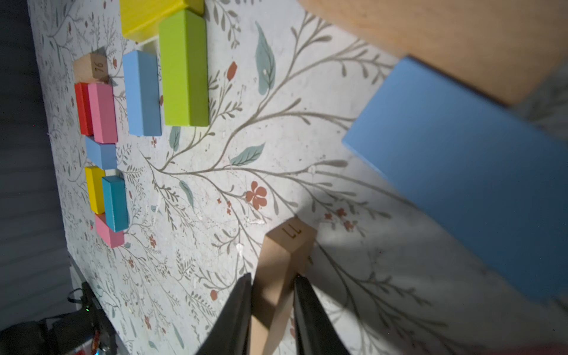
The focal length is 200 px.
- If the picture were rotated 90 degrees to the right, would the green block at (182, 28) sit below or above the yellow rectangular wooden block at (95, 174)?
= below
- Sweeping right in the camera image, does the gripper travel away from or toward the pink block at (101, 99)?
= away from
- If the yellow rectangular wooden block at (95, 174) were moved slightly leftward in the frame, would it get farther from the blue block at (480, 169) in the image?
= yes
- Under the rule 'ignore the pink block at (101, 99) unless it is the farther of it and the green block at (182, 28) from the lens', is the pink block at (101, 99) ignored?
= no
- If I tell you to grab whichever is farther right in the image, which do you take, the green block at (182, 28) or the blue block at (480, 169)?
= the blue block
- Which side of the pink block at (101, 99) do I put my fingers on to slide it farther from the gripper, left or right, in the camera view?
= right
